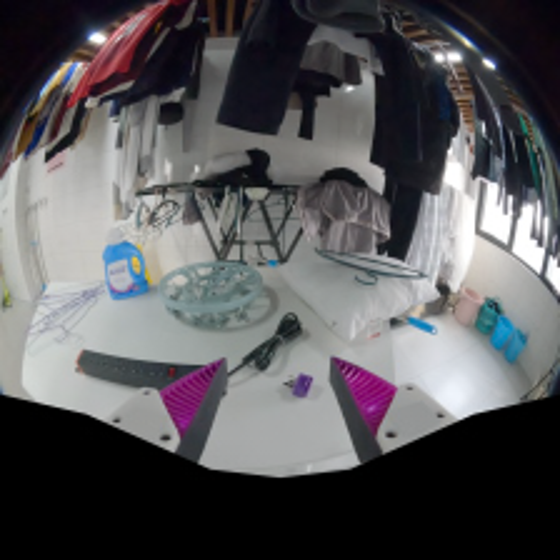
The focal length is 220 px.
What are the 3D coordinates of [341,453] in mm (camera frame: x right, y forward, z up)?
(101, 260, -288)

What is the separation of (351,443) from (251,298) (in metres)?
0.418

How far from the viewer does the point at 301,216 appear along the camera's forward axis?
3.628 feet

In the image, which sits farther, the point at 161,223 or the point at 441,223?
the point at 441,223

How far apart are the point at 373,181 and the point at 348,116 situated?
2.122ft

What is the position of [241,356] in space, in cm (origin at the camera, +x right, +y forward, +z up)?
(-8.7, 46.2, -17.2)

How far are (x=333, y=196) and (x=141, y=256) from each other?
990 millimetres

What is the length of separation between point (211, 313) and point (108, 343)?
303 millimetres

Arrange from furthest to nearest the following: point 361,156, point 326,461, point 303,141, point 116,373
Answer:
point 361,156, point 303,141, point 116,373, point 326,461

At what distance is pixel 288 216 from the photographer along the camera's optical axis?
1.618 m

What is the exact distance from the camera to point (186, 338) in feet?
1.604

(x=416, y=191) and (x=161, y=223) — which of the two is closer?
(x=161, y=223)

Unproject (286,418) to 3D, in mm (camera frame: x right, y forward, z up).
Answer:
(11, 327, -245)

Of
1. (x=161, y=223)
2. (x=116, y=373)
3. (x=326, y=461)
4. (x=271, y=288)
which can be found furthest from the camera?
(x=161, y=223)

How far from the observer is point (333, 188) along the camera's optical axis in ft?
3.728

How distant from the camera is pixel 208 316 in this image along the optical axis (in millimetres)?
554

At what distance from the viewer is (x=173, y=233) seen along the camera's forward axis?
1638mm

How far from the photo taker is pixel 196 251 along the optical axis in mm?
1741

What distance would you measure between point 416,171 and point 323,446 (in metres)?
1.335

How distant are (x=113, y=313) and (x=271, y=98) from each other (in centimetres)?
70.3

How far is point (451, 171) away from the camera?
1.329 metres

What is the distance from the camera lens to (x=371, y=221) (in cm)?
117.8
